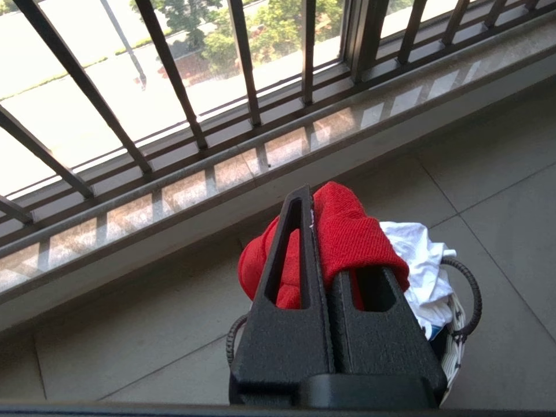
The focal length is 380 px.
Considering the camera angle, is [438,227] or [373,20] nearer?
[373,20]

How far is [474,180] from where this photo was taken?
3.783ft

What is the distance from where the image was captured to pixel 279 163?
0.896 m

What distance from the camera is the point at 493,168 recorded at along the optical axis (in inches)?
45.64

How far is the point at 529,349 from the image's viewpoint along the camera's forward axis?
0.951 meters

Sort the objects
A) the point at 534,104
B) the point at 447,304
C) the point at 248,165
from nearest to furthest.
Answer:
1. the point at 447,304
2. the point at 248,165
3. the point at 534,104

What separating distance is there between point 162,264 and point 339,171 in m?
0.585

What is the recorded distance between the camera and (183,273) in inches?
43.09

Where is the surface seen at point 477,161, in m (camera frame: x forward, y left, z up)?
(1.175, -0.628, 0.147)

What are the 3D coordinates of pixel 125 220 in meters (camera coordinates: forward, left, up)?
(0.851, 0.345, -0.028)

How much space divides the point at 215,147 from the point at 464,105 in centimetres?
75.6

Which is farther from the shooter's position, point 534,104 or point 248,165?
point 534,104

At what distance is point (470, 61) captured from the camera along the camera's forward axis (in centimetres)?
99.1

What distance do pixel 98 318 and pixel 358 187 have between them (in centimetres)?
85.0

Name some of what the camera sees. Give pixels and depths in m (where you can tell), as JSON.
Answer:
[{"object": "laundry basket", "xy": [454, 341], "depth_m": 0.635}, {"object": "red T-shirt", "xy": [342, 237]}, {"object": "white shirt", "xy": [417, 260]}]

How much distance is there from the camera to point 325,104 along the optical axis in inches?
36.12

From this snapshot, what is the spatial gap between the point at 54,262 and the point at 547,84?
1.546 meters

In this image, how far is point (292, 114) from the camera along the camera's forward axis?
2.932 ft
